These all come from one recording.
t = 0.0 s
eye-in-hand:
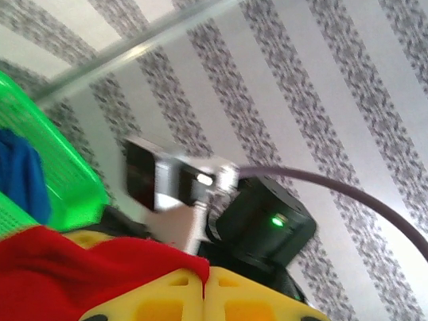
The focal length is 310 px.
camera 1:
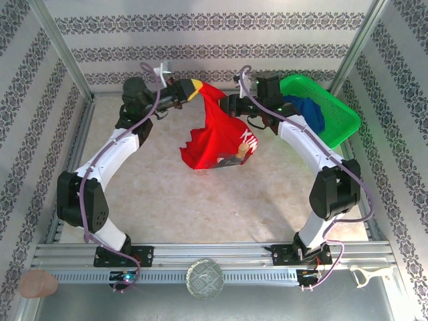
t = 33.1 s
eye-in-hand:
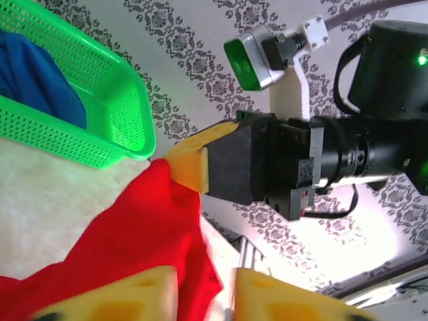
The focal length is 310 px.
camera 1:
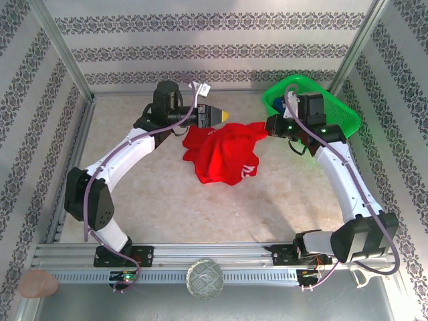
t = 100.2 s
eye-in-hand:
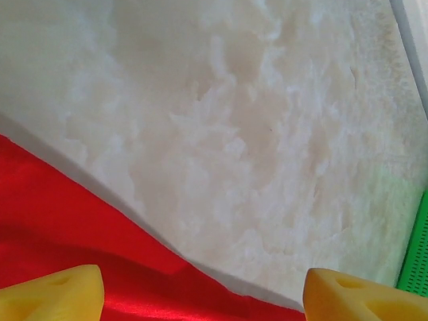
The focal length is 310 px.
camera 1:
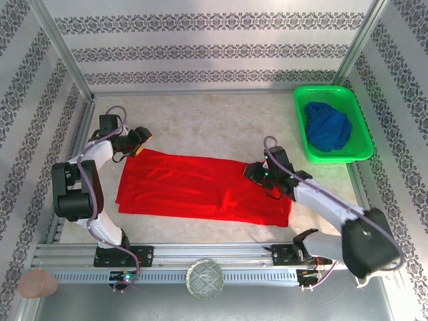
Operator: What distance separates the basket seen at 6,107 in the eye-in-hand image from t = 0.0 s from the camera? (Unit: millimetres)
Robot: about 581 mm
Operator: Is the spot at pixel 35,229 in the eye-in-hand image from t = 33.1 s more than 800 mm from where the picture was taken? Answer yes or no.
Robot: no
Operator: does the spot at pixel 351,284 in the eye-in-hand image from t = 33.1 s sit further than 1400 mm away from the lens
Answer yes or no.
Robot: no
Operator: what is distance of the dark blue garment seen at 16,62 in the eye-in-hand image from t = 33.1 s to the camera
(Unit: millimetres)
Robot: about 427 mm
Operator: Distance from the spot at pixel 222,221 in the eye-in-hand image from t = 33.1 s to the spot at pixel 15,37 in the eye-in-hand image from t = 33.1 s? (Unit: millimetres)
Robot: about 570 mm
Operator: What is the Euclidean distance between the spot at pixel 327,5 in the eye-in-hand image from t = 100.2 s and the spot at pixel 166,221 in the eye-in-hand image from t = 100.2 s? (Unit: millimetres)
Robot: about 231 mm
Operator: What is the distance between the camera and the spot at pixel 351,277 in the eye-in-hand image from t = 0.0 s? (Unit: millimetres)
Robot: about 716 mm
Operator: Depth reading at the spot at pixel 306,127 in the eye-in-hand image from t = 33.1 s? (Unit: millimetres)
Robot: about 206 mm
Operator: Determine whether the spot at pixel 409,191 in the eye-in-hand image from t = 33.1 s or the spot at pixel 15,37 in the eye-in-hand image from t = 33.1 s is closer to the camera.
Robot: the spot at pixel 15,37 in the eye-in-hand image from t = 33.1 s
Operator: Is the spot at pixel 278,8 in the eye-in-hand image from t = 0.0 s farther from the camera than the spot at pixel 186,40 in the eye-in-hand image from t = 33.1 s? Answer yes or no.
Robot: yes
